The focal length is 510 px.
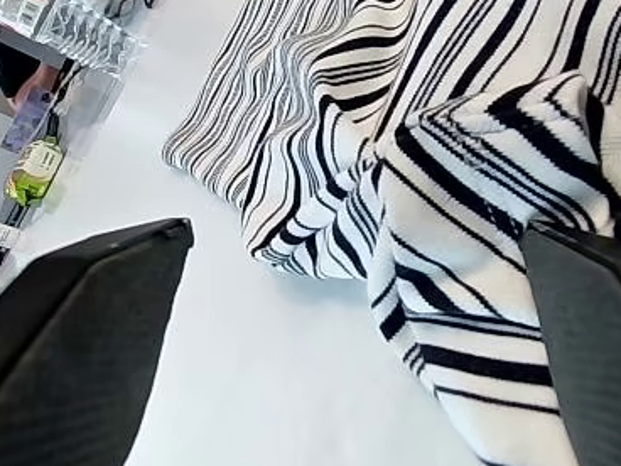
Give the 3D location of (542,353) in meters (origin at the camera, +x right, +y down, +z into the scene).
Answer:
(0.043, 0.022, 0.090)

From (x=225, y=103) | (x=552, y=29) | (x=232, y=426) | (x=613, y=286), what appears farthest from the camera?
(x=225, y=103)

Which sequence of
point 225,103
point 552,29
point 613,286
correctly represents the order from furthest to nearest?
point 225,103
point 552,29
point 613,286

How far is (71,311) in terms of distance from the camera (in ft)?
0.224

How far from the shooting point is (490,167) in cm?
9.6

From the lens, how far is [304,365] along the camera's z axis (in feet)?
0.515

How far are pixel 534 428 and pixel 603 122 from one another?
0.059 meters

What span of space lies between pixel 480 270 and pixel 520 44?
0.072 meters

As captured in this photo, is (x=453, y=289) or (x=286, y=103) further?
(x=286, y=103)

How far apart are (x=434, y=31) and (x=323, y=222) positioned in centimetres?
7.3

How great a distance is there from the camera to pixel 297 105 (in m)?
0.205

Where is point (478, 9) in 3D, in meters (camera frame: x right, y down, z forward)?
(0.052, -0.069, 0.150)

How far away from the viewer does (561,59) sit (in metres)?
0.122

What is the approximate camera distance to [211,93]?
342 millimetres

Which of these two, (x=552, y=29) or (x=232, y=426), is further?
(x=232, y=426)

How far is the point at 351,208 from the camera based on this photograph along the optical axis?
14.3 cm

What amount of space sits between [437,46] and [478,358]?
104mm

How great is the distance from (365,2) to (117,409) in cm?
18.0

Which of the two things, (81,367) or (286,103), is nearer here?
(81,367)

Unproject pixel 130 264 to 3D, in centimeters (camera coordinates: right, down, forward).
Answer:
(-2.7, 0.5, 8.2)

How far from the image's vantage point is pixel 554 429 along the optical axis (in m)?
0.090

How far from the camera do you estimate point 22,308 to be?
0.067 metres

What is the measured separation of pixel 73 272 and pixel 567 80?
3.41 inches
